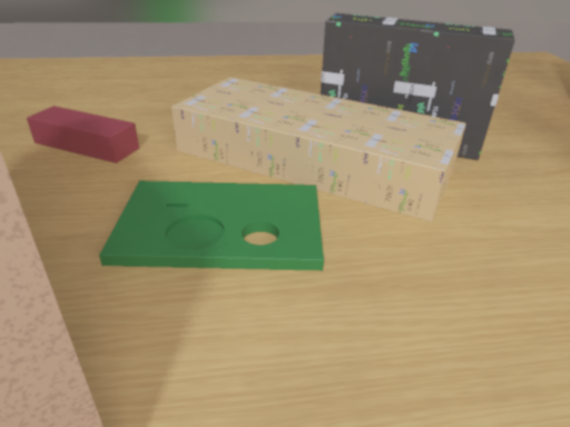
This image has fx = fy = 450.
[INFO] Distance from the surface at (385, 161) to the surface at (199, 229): 15.0 cm
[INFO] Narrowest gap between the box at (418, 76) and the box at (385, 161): 0.8 cm
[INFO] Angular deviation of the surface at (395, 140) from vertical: 90 degrees
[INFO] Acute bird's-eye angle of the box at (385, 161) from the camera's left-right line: 27 degrees
